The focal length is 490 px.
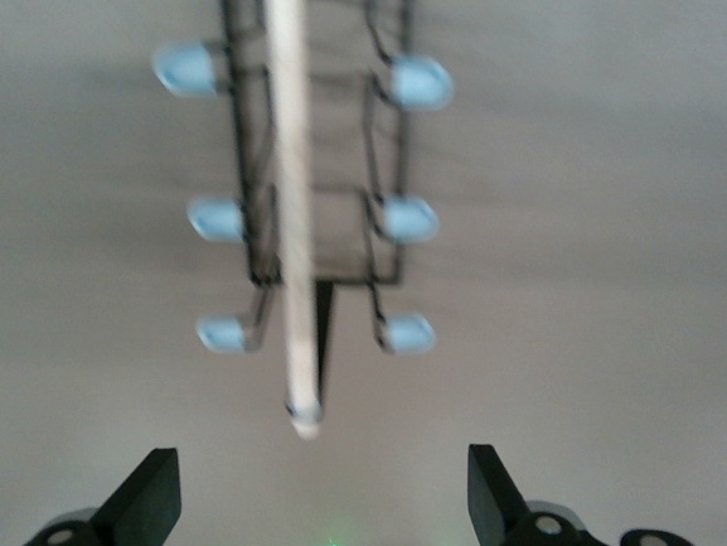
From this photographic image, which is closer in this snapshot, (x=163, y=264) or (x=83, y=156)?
(x=83, y=156)

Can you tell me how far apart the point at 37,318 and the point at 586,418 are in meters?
0.551

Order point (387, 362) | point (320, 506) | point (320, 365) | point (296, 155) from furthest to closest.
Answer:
point (320, 506)
point (387, 362)
point (320, 365)
point (296, 155)

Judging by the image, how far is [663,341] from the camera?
0.461 m

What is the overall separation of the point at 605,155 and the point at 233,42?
0.298 m

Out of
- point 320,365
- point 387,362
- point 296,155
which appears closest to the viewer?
point 296,155

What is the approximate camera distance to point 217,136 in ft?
1.252

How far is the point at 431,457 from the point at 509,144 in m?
0.336

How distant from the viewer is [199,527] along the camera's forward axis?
58.4 centimetres

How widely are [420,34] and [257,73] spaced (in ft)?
0.402

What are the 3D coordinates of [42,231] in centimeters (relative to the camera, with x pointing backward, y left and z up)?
(-41.7, 27.9, 3.6)

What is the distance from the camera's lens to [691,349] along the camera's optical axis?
0.466 m

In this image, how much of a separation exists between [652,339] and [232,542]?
528 millimetres

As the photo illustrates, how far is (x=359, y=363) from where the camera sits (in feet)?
1.560

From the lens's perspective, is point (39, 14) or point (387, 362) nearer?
point (39, 14)

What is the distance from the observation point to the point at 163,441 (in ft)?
1.715

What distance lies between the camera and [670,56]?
0.354 metres

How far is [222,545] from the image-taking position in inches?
23.58

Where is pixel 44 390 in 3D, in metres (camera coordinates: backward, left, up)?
(-0.493, 0.327, -0.120)

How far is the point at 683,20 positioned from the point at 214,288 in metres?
0.420

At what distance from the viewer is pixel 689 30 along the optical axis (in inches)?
13.67

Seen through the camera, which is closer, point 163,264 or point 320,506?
point 163,264

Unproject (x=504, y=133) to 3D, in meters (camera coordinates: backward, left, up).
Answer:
(-0.379, -0.109, 0.109)
